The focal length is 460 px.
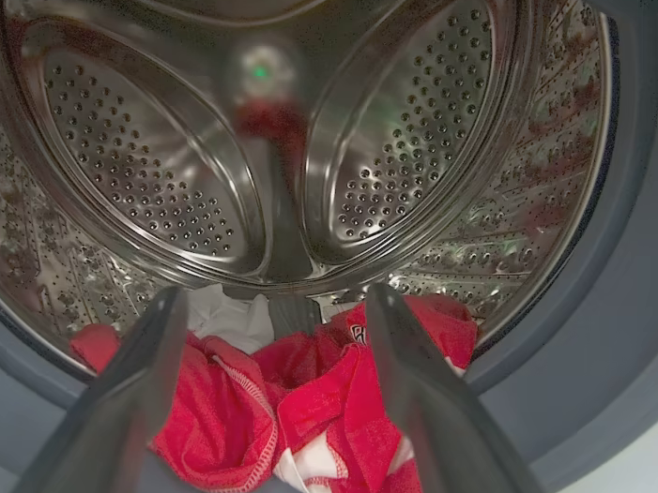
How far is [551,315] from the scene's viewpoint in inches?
8.07

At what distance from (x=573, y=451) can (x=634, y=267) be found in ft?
0.25

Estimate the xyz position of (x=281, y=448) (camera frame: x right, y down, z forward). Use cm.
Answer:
(-2.4, 10.1, 22.3)

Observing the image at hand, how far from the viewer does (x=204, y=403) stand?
0.737 ft

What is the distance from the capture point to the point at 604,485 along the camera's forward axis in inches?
8.77

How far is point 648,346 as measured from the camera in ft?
0.55

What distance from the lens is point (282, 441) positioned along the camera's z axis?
223 mm

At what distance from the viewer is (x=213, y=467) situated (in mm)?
219

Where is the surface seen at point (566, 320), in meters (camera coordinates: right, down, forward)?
(0.098, 0.031, 0.199)

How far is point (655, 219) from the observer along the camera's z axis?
0.16m

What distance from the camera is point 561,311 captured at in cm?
20.0

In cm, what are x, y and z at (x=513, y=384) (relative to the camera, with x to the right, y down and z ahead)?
(8.4, 6.3, 21.4)

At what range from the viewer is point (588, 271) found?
19.0cm
